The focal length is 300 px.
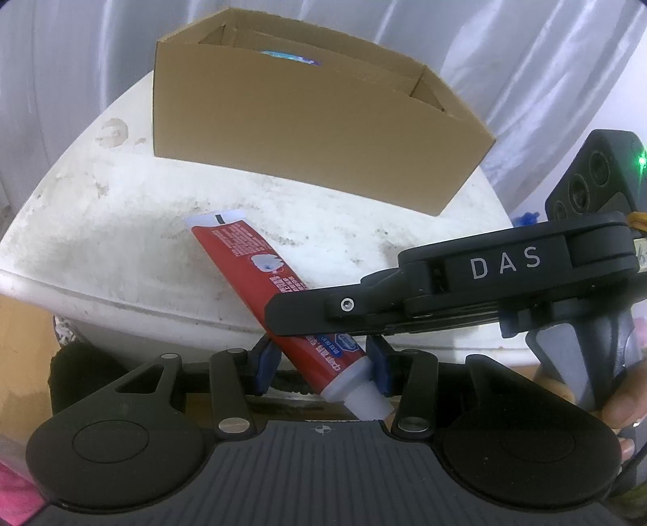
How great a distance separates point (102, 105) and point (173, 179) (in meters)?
0.372

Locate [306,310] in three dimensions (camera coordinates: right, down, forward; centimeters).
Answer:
(-0.6, 1.6, 10.1)

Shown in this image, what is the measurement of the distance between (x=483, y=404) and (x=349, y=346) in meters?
0.061

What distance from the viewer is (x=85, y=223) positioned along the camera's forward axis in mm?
147

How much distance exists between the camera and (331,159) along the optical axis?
219 millimetres

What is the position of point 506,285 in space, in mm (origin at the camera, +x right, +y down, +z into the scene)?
(44, 5, 62)

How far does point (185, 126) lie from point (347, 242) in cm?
15.0

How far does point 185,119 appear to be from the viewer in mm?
178

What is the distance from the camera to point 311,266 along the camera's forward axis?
193 millimetres

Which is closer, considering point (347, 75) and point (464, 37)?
point (347, 75)

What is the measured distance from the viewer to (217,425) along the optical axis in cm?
5.7

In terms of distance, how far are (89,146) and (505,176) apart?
858 millimetres

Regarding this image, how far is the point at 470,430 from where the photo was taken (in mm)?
53

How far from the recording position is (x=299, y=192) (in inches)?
9.00

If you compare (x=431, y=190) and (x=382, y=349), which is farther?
(x=431, y=190)

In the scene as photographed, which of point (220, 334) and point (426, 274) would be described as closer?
point (426, 274)

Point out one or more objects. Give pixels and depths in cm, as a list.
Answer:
- red toothpaste tube (246, 259): 13.2 cm
- stained white table (121, 227): 15.6 cm
- white cap (365, 398): 10.7 cm
- open cardboard box (303, 133): 19.9 cm

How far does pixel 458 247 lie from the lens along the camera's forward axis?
0.226 ft
